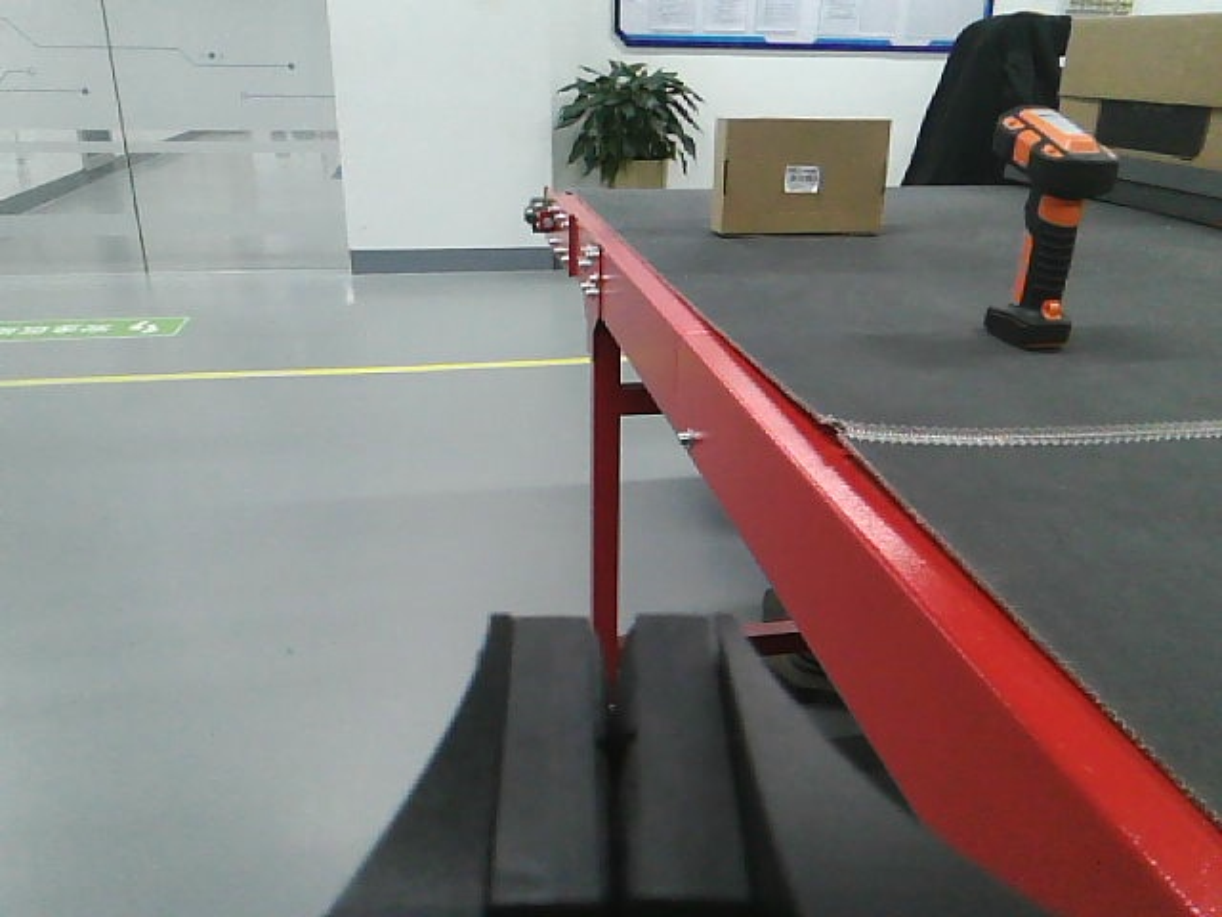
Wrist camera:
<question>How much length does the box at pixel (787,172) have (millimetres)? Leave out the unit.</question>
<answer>190</answer>
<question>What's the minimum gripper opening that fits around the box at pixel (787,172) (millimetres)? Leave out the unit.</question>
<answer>118</answer>
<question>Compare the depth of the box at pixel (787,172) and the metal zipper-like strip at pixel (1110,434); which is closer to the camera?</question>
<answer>metal zipper-like strip</answer>
